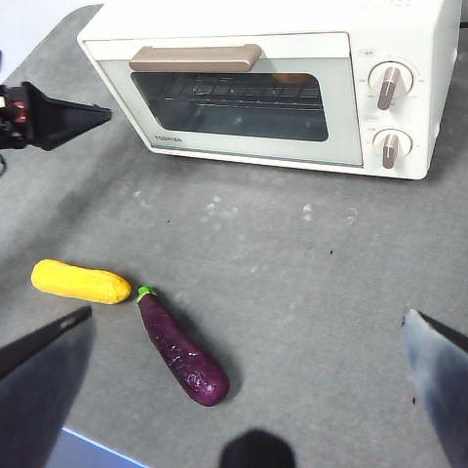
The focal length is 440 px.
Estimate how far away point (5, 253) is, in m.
0.608
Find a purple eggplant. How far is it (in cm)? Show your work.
Position in the image: (200, 375)
Opposite edges: (163, 359), (188, 337)
Apparent size = sqrt((188 - 163)^2 + (359 - 337)^2) = 33 px
True size ≈ 3.1 cm
Depth = focal length * true size / apparent size = 440 * 3.1 / 33 = 41.3 cm
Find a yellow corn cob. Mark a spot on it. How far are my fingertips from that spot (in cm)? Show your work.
Where the fingertips would meet: pixel (250, 317), depth ≈ 13.4 cm
Yellow corn cob: pixel (53, 277), depth ≈ 51.1 cm
Ahead = object depth - fingertip depth = 51.1 - 13.4 = 37.7 cm
Right of the fingertips ≈ -22.8 cm
Down from the fingertips ≈ 2.6 cm
Straight-line distance = sqrt(ahead^2 + right^2 + down^2) = sqrt(37.7^2 + (-22.8)^2 + 2.6^2) = 44.1 cm
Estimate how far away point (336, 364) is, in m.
0.404
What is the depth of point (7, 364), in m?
0.091
